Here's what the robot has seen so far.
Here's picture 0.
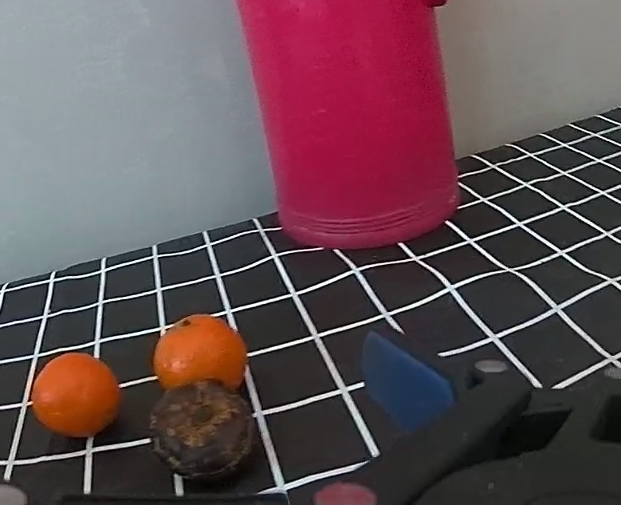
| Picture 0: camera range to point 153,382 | 11 inches |
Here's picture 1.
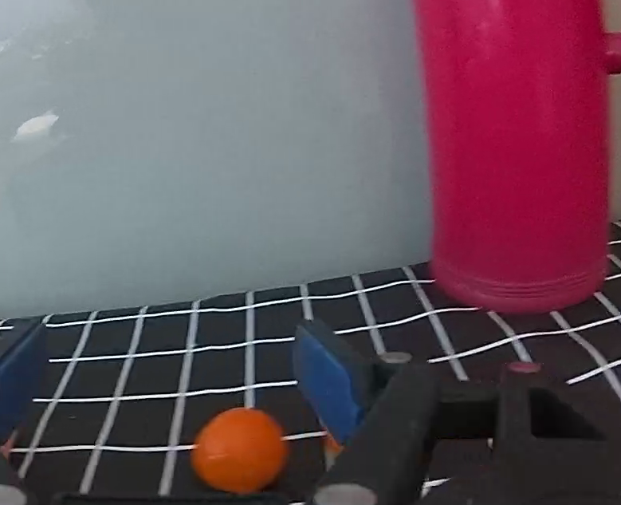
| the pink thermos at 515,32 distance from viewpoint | 12 inches |
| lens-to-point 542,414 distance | 3 inches |
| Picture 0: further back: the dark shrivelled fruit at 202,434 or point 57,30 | point 57,30 |
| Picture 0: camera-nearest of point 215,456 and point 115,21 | point 215,456 |
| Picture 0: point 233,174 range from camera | 18 inches |
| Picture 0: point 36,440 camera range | 10 inches |
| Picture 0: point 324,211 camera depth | 15 inches |
